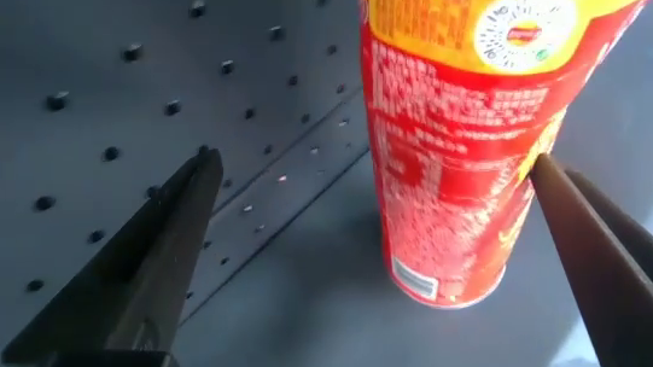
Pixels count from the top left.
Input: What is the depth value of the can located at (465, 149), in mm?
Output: 96 mm
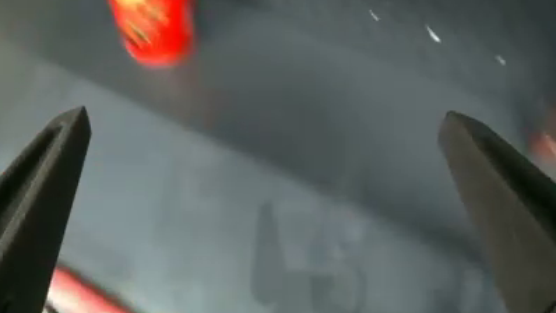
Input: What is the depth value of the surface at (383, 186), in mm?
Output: 389 mm
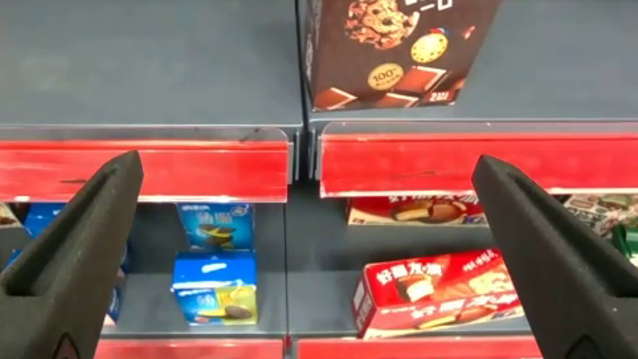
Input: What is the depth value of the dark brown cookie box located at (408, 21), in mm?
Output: 223 mm
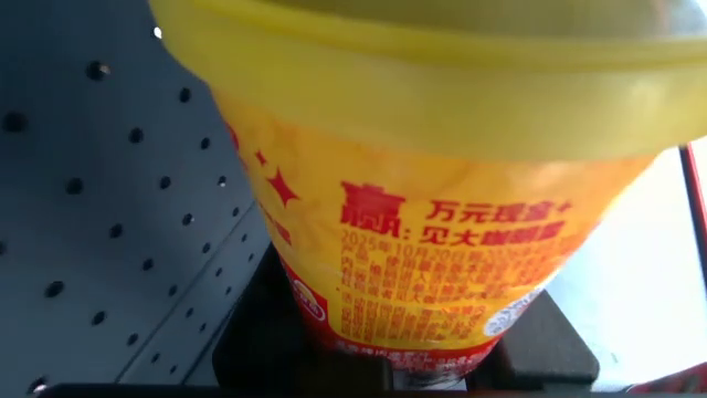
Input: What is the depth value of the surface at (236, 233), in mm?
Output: 204 mm
